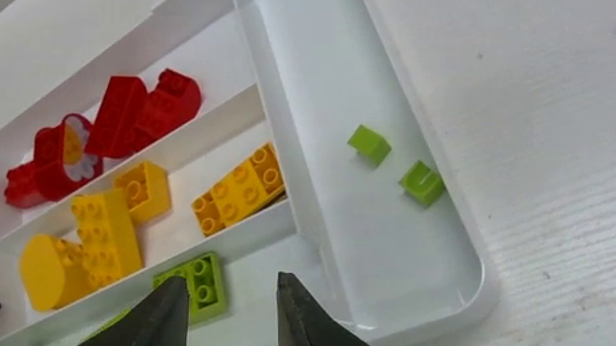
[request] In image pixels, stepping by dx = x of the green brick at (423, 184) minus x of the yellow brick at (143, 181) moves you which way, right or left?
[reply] Right
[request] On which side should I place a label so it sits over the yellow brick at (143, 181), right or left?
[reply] Left
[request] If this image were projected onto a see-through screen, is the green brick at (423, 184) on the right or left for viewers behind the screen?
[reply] Left
